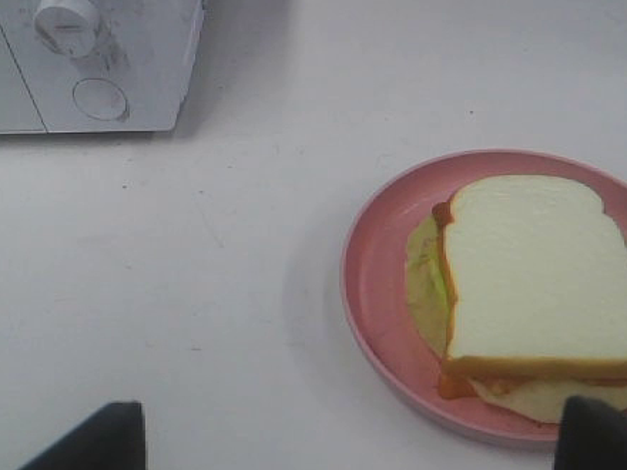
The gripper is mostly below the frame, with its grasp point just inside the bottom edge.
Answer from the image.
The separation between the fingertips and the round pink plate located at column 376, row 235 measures 12.8in.
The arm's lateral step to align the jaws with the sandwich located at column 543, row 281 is 4.1in to the right.
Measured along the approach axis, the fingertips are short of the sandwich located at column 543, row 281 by 9.4in.
